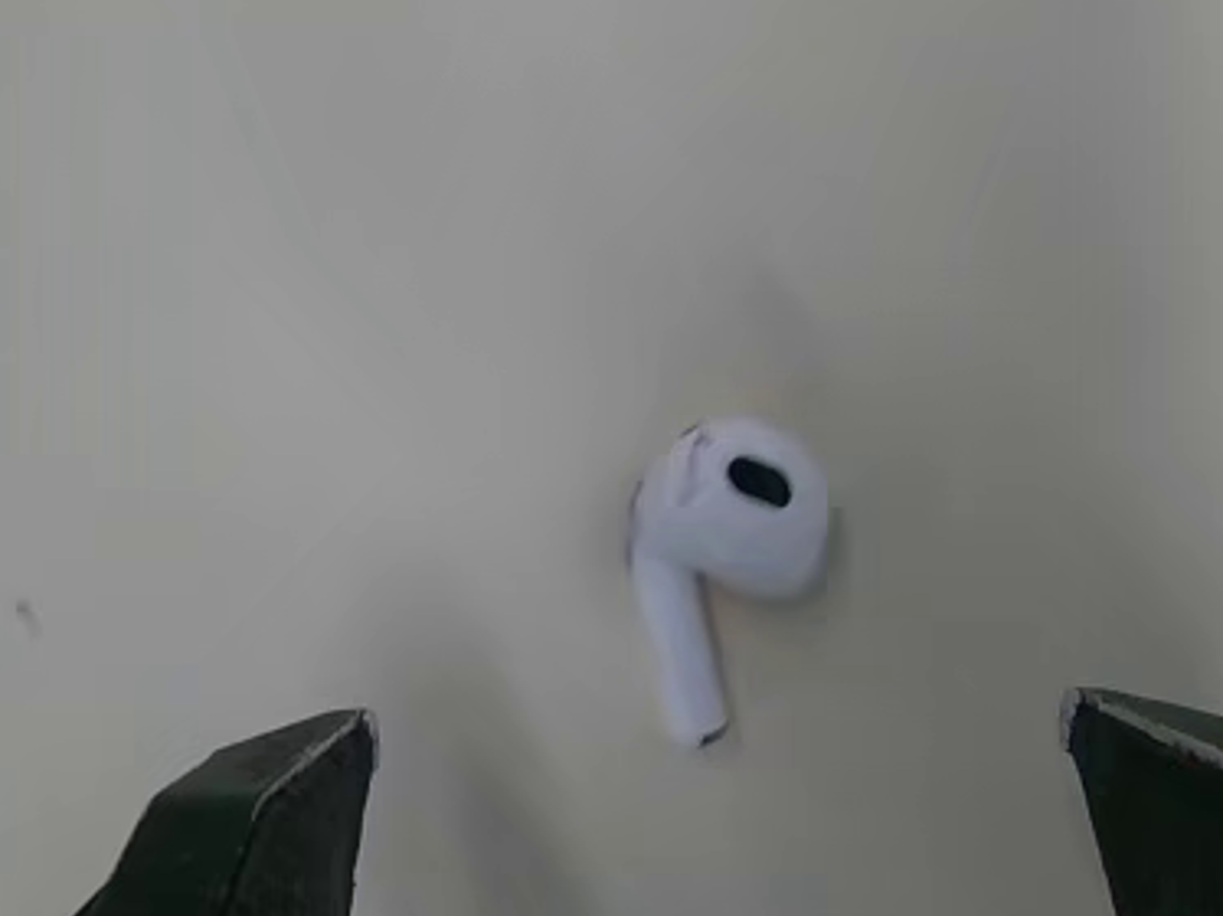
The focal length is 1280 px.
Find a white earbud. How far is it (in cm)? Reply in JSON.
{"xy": [730, 511], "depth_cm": 11.2}
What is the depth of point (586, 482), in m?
0.118
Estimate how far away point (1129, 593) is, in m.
0.119
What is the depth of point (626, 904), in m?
0.127
